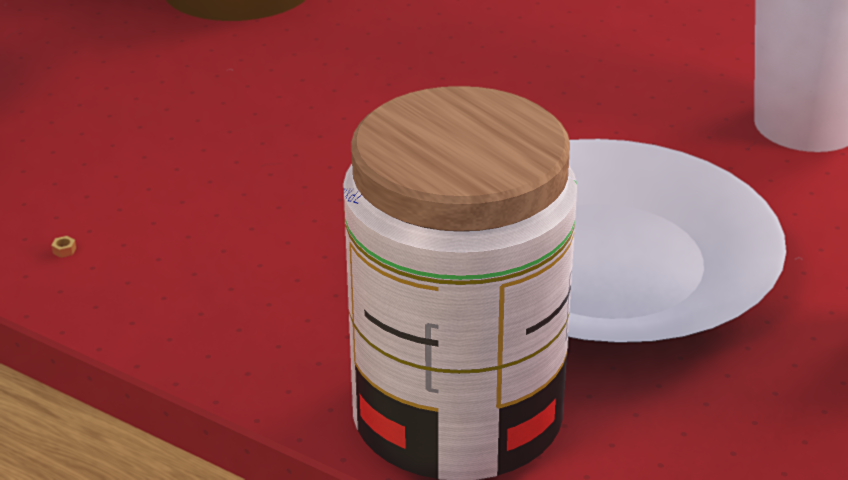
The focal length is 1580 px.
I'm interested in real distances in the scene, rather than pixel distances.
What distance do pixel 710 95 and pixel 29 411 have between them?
1.086 meters

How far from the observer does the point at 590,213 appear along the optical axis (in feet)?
2.515

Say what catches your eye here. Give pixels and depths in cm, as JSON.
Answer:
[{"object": "jar", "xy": [459, 280], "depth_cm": 55.8}]

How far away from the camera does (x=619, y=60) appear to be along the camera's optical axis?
899mm

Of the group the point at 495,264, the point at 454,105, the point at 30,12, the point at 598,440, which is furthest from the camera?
the point at 30,12

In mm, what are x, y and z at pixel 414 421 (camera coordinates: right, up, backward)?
(-4, -69, -601)

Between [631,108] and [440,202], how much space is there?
335 millimetres

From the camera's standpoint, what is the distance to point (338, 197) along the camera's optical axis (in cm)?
78.6

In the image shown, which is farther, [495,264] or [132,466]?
[132,466]

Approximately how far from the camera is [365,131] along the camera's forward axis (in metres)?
0.579

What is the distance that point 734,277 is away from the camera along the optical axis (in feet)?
2.333

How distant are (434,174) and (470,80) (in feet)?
1.095

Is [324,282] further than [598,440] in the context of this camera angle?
Yes

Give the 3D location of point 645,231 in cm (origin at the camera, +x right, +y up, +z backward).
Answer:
(10.6, 0.4, -75.4)

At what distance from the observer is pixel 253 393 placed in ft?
2.184

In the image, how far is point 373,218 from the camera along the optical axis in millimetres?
564

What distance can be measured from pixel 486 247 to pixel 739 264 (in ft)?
0.679

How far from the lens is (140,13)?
949 millimetres
